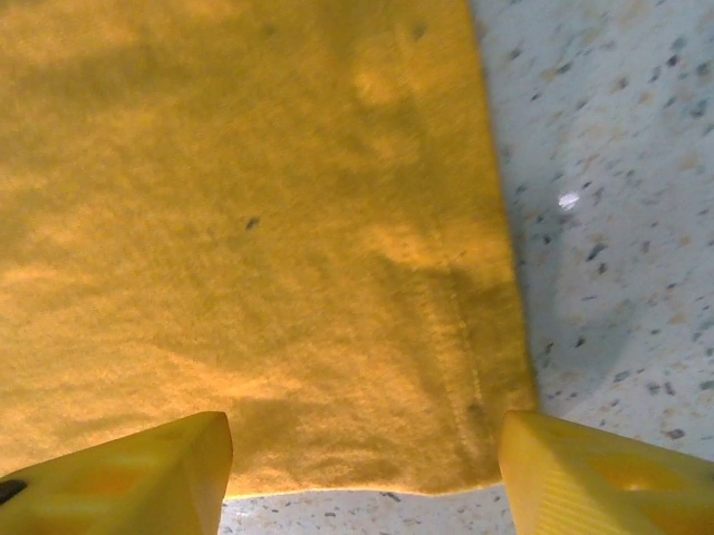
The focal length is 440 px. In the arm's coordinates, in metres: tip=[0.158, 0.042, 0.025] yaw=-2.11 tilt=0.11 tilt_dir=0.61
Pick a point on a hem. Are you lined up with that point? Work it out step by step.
Hem: pixel (446, 334)
Where the gripper would land: (371, 385)
Gap right in the picture ~ 0.017 m
Gap up in the picture ~ 0.016 m
Picture right, in the arm's axes = (cos(yaw), sin(yaw)) = (cos(-2.11), sin(-2.11)) = (-0.513, -0.858)
Picture up, in the arm's axes = (-sin(yaw), cos(yaw)) = (0.858, -0.513)
Move = gap right * picture right + gap up * picture up = 0.017 * (-0.513, -0.858) + 0.016 * (0.858, -0.513) = (0.005, -0.023) m
Target = tip + move = (0.158, 0.042) + (0.005, -0.023) = (0.163, 0.019) m
Length of the move = sqrt(0.005**2 + (-0.023)**2) = 0.024 m
Lined up (within 0.02 m)? 0.024 >= 0.02, so no
